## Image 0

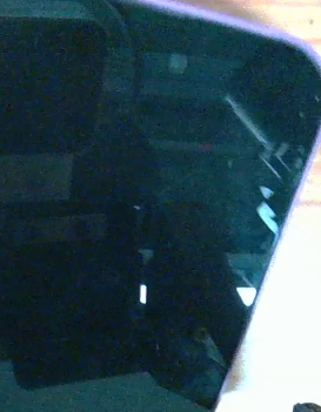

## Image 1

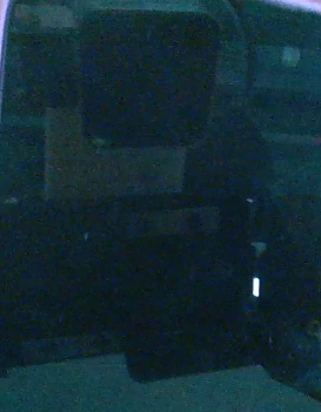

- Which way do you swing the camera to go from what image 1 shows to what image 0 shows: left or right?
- right
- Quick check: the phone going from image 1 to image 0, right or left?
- left
